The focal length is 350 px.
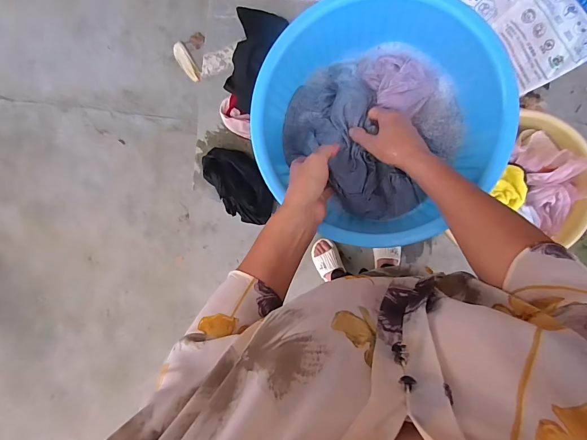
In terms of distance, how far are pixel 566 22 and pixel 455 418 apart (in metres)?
0.83

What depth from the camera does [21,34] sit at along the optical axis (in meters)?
1.62

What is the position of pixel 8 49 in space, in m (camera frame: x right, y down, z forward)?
(-1.342, -0.803, 1.641)

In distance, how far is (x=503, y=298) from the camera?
0.34 m

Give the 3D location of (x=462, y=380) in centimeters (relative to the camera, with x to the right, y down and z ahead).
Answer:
(11.2, 10.6, 23.1)

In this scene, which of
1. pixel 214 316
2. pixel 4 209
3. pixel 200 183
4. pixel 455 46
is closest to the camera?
pixel 214 316

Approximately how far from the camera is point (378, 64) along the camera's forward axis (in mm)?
578

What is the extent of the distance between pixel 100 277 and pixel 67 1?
128.2 centimetres

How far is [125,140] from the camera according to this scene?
1615 mm

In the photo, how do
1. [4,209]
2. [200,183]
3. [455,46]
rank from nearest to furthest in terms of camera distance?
[455,46], [200,183], [4,209]

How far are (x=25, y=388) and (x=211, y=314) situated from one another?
198.4 cm

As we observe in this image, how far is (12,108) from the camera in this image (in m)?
1.63

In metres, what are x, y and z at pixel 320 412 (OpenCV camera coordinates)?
(0.016, 0.118, 0.214)

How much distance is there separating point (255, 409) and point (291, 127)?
1.506 feet

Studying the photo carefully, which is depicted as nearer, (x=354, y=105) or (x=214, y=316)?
(x=214, y=316)

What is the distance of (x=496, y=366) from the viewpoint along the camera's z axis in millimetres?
229

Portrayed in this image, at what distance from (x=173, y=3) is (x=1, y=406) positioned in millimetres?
2123

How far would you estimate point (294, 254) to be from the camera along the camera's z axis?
1.417 ft

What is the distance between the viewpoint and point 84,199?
1660mm

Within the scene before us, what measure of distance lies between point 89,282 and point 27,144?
2.379 ft

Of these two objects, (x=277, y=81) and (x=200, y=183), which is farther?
(x=200, y=183)

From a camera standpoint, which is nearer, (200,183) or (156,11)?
(200,183)

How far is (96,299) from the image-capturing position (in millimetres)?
1663
